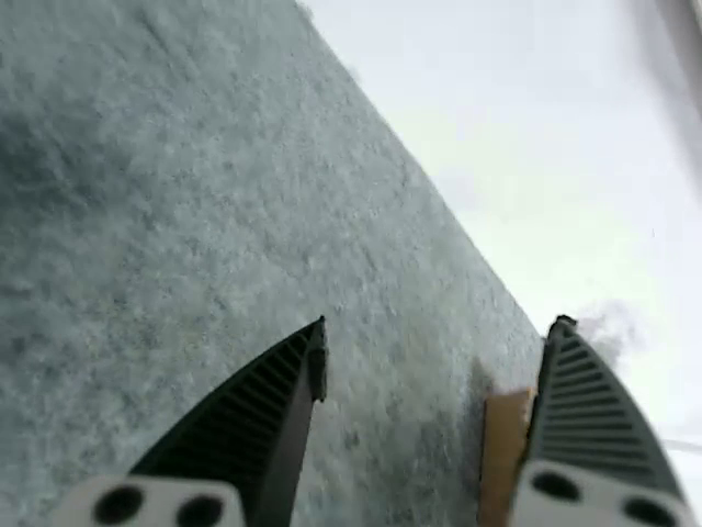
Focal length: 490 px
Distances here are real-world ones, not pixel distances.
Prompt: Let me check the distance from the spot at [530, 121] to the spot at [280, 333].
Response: Measured point to point, the spot at [530, 121] and the spot at [280, 333] are 0.33 metres apart.

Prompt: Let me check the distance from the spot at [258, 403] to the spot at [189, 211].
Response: Measured point to point, the spot at [258, 403] and the spot at [189, 211] are 0.16 metres apart.

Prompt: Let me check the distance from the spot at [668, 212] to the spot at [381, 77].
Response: Measured point to point, the spot at [668, 212] and the spot at [381, 77] are 0.31 metres apart.

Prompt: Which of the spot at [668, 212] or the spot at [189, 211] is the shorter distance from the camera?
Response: Of the spot at [668, 212] and the spot at [189, 211], nearest the camera position is the spot at [189, 211].

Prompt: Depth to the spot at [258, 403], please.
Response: The image puts the spot at [258, 403] at a depth of 0.10 metres.

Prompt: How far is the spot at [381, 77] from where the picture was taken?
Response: From the lens, the spot at [381, 77] is about 0.46 metres away.

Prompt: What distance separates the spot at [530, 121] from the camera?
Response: The spot at [530, 121] appears at a camera distance of 0.46 metres.

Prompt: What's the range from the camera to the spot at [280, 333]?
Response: The spot at [280, 333] sits 0.26 metres from the camera.

